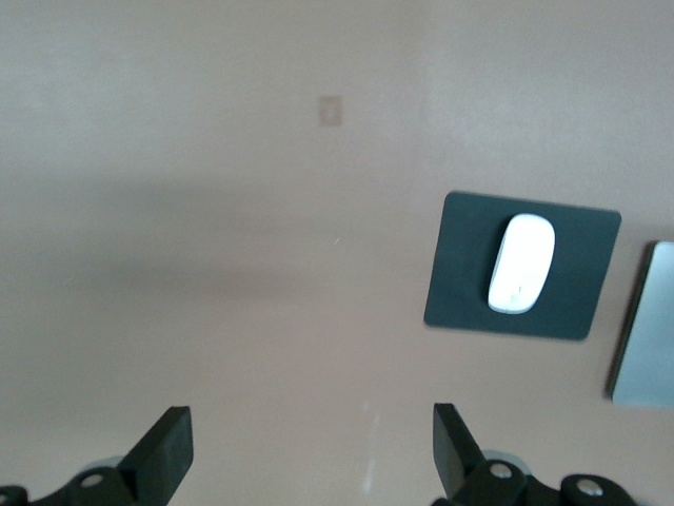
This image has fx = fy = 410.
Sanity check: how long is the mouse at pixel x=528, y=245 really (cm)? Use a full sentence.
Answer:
At its longest, the mouse at pixel x=528, y=245 measures roughly 11.6 cm.
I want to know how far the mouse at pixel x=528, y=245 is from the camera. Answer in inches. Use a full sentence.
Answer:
In this image, the depth of the mouse at pixel x=528, y=245 is roughly 17.4 in.
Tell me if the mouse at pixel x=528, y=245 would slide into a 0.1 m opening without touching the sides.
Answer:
yes
